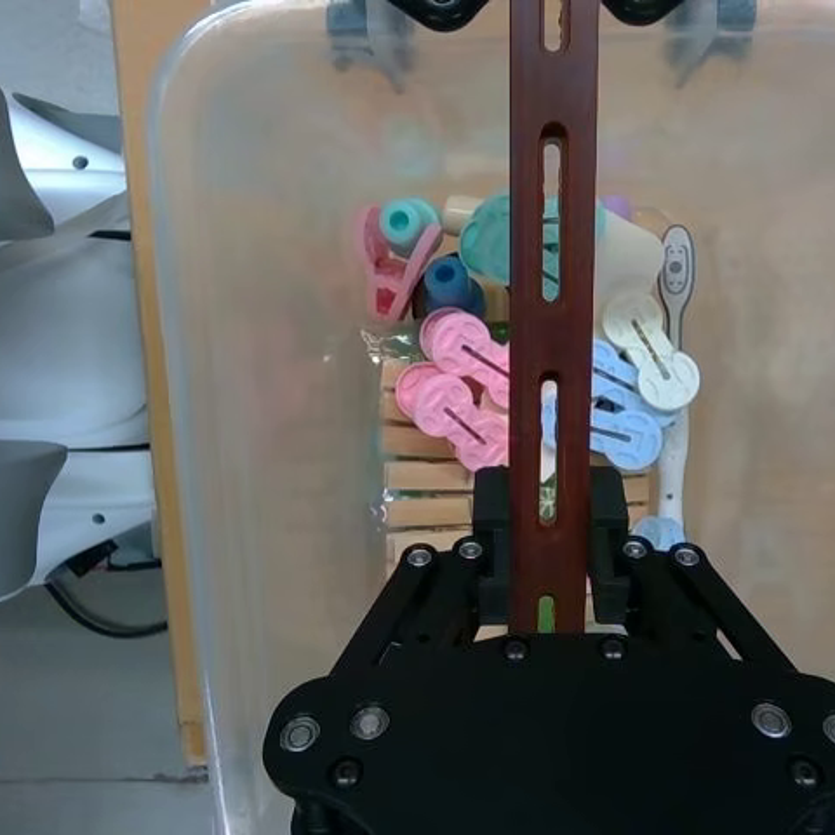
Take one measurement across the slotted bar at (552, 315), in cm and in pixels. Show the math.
Real size ≈ 1.8 cm
Opposite edges: (512, 315), (592, 315)
Size in pixels = 592 − 512 = 80 px
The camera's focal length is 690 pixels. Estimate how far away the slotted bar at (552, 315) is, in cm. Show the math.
Depth = focal length × real size ÷ size in pixels = 690 × 1.8 ÷ 80 = 15.5 cm
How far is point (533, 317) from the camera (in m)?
0.156
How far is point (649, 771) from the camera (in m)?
0.102
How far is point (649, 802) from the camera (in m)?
0.098
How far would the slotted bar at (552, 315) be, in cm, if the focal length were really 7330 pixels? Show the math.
Depth = focal length × real size ÷ size in pixels = 7330 × 1.8 ÷ 80 = 164.9 cm
